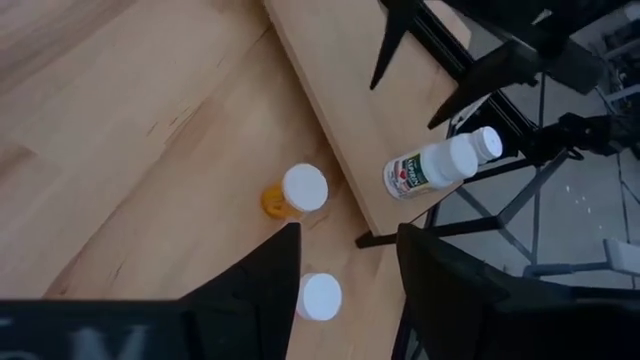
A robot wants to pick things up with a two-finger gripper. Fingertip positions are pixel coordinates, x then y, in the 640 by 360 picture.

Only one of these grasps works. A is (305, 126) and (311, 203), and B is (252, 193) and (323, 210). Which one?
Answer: B

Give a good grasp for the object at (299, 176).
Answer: [[276, 164], [306, 224]]

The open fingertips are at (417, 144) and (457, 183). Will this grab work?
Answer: Yes

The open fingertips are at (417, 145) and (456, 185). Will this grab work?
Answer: Yes

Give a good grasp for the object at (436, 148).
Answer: [[425, 135], [449, 196]]

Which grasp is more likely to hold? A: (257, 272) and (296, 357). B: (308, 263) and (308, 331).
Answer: B

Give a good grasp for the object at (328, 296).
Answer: [[303, 331], [307, 263]]

